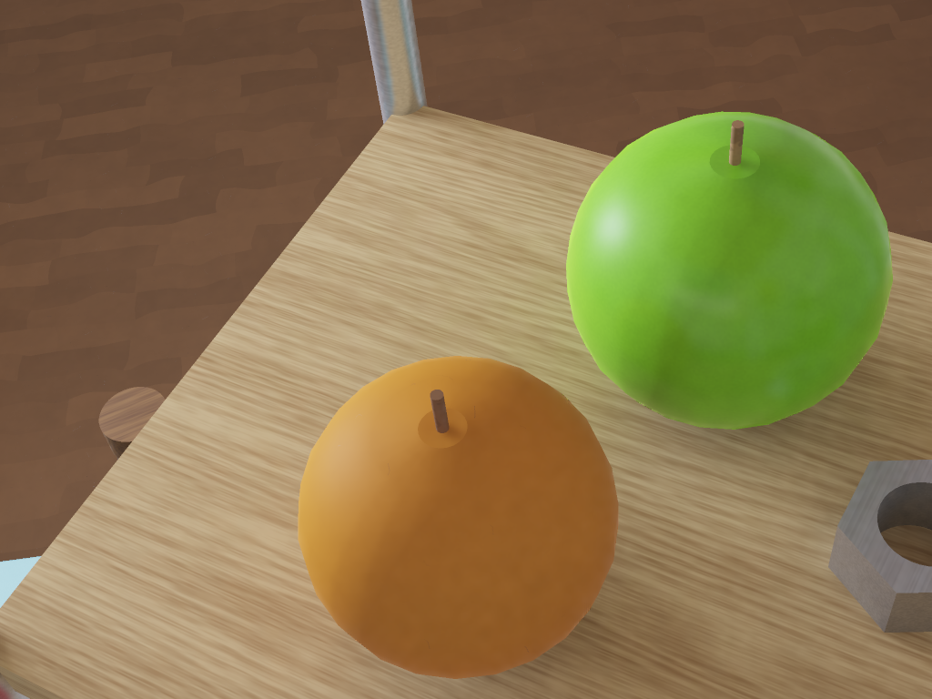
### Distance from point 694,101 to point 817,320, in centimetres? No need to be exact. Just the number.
234

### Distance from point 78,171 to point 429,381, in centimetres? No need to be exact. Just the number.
245

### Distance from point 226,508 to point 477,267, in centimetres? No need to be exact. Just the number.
9

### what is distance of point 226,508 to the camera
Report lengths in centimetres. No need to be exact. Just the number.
31

